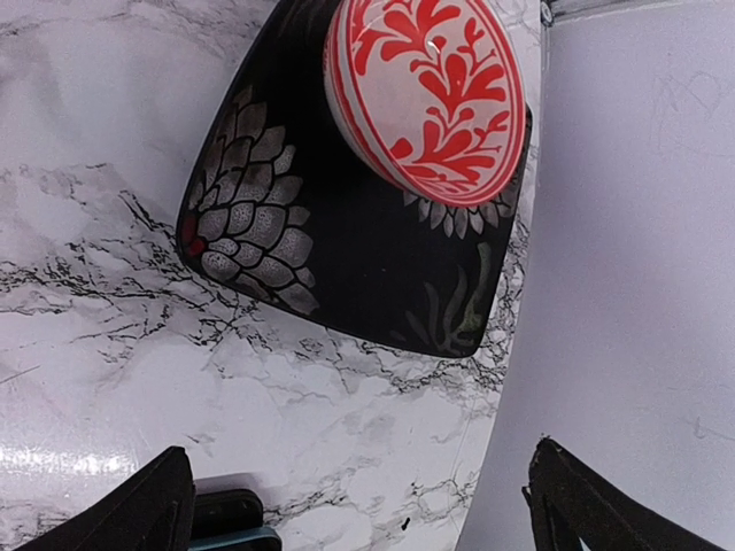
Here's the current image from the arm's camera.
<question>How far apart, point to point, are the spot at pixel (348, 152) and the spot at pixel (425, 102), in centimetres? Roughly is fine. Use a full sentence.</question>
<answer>The straight-line distance between the spot at pixel (348, 152) and the spot at pixel (425, 102) is 5 cm.</answer>
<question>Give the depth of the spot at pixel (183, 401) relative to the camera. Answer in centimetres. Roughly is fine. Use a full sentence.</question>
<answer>In this image, the depth of the spot at pixel (183, 401) is roughly 16 cm.</answer>
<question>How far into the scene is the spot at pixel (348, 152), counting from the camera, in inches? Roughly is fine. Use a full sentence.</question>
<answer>The z-distance from the camera to the spot at pixel (348, 152) is 7 in.</answer>
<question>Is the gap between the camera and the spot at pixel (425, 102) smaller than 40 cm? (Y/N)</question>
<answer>Y.</answer>
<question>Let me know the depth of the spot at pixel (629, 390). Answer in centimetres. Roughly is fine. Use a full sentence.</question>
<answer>The distance between the lens and the spot at pixel (629, 390) is 29 cm.</answer>
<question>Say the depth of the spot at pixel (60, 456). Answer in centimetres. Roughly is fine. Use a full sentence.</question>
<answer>From where the picture was taken, the spot at pixel (60, 456) is about 13 cm away.</answer>
